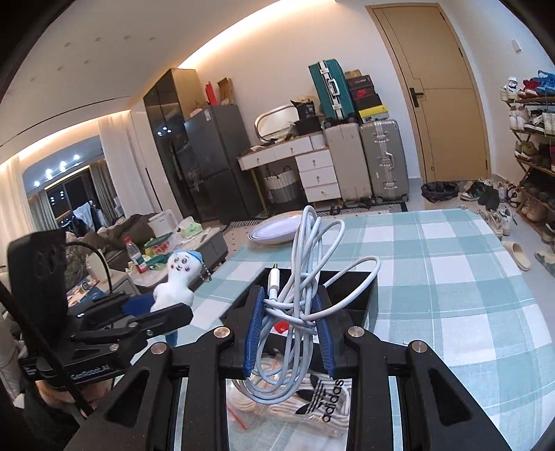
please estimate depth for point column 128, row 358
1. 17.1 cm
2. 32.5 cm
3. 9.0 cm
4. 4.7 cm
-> 3.
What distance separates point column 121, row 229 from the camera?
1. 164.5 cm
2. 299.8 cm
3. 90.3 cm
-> 1.
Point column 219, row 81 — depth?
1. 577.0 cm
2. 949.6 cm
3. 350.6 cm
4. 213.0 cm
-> 4.
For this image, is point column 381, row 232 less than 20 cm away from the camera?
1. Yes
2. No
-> 2.
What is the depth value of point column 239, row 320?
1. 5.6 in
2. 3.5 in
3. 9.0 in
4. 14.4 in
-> 2.
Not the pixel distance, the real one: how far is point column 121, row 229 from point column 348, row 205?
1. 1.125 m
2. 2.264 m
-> 2.
